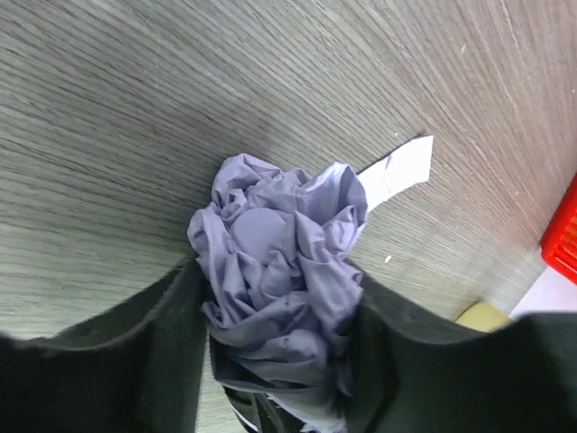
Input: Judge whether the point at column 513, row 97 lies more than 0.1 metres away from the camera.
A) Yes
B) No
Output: A
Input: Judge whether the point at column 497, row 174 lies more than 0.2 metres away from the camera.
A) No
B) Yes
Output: B
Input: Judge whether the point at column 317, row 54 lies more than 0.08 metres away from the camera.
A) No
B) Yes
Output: B
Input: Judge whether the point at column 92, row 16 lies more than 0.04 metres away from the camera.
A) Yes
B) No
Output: A
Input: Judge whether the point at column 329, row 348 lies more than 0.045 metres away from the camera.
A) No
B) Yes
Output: B
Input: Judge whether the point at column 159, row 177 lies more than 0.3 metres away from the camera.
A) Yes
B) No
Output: B
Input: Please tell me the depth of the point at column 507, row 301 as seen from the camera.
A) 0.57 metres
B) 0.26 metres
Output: A
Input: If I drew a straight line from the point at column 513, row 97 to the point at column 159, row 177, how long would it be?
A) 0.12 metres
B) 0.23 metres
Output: B
